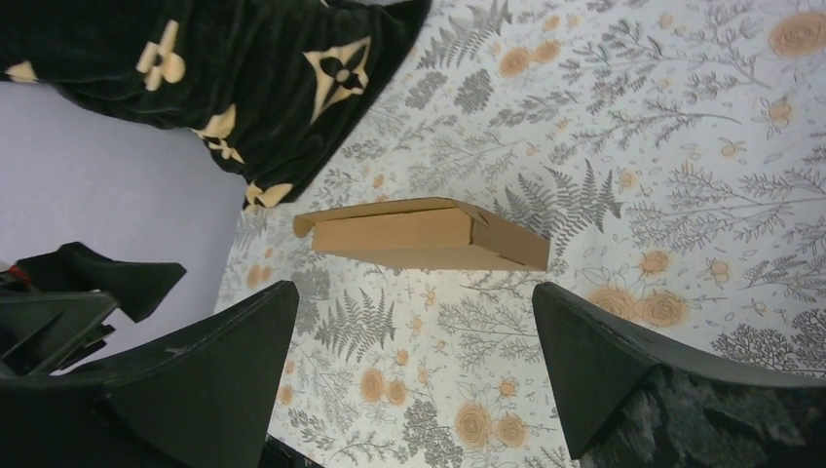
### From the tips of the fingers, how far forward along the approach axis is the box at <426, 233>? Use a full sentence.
Along the tool axis, the box at <426, 233> sits beyond the tool tip by 14.0 cm.

